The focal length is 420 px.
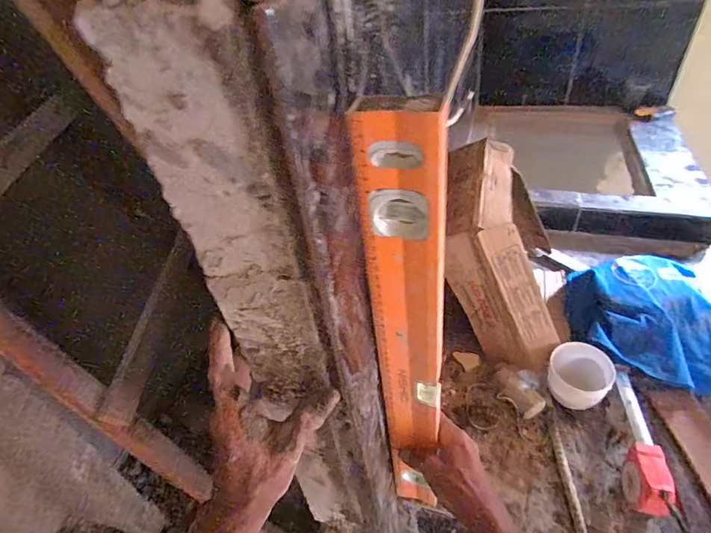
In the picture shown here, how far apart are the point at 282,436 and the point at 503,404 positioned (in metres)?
0.534

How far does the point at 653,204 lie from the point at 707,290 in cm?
22.8

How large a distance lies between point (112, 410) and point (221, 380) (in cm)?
73.1

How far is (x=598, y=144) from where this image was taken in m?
1.496

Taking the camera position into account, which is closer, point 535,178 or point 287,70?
point 287,70

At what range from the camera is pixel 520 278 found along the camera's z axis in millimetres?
674

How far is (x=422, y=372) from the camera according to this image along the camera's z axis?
1.351ft

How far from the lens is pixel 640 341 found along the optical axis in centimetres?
74.4

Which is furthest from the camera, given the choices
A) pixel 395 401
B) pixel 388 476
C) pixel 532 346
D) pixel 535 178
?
pixel 535 178

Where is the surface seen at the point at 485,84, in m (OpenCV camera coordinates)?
(0.446, -0.622, 1.448)

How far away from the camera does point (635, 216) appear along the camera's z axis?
1.018 metres

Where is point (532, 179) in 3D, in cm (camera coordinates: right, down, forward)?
(67.5, -33.2, 161.8)

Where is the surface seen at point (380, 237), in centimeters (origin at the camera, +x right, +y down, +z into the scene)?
(1.8, -2.1, 31.1)

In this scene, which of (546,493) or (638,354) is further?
(638,354)

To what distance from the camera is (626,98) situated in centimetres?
141.3

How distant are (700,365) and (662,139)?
79.5cm

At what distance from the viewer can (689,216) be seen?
3.239ft

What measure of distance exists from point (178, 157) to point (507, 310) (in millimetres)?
599

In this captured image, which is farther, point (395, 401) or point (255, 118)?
point (395, 401)

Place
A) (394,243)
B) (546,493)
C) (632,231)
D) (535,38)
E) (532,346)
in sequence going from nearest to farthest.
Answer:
(394,243), (546,493), (532,346), (632,231), (535,38)

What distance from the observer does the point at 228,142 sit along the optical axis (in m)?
0.207

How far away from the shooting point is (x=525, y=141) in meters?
1.562

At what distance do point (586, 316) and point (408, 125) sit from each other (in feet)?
2.338
